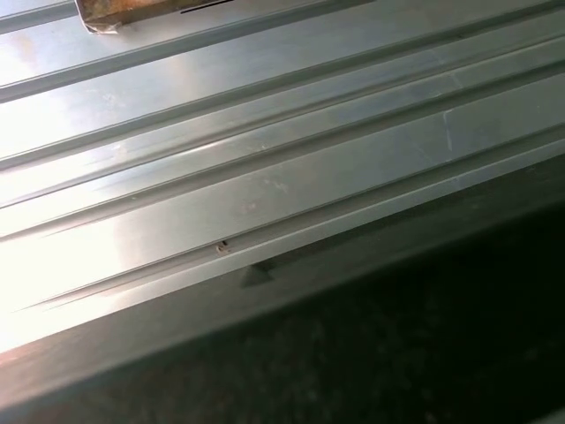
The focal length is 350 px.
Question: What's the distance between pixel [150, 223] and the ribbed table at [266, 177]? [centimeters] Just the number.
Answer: 7

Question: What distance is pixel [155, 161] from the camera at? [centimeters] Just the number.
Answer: 20

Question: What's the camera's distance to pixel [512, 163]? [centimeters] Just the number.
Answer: 21

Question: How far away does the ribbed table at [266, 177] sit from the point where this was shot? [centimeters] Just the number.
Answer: 20

